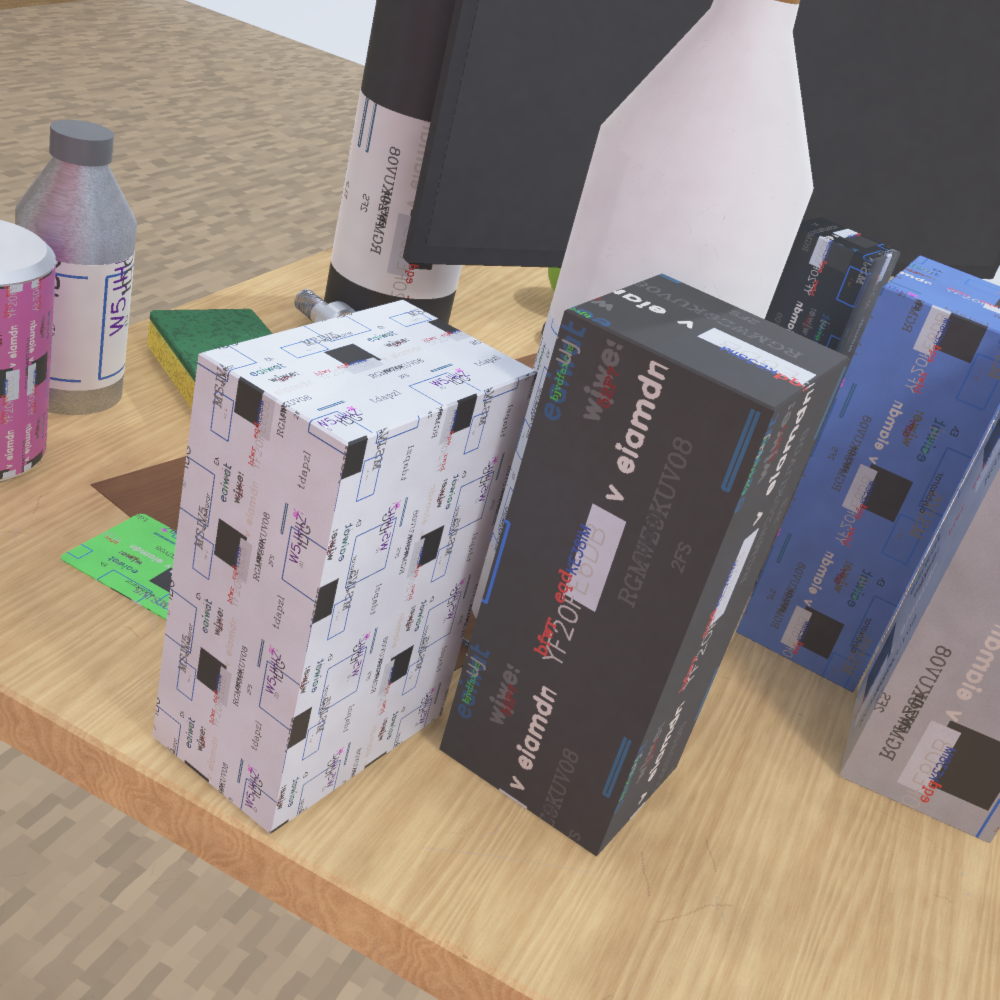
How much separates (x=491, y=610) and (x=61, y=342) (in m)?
0.306

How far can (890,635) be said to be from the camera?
0.570m

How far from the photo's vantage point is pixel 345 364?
0.398 meters

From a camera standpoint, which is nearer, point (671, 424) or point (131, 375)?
point (671, 424)

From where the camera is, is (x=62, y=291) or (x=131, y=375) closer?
(x=62, y=291)

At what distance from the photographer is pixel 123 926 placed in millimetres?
1478

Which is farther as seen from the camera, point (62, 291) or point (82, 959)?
point (82, 959)

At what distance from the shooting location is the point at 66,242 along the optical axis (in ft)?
1.960

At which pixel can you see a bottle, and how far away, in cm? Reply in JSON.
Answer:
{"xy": [85, 265], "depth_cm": 60.6}

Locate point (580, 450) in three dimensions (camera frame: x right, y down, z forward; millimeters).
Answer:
(27, -17, 411)

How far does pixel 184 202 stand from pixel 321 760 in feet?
11.220

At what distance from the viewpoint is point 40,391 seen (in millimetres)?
574

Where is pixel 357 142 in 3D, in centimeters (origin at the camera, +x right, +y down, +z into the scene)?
(-9.0, -22.6, 76.2)

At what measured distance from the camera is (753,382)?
381 mm

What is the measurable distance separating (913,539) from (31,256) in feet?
1.389

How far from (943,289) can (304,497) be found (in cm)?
32.5

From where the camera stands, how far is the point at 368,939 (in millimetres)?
433

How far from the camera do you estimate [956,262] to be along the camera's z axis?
0.962 metres
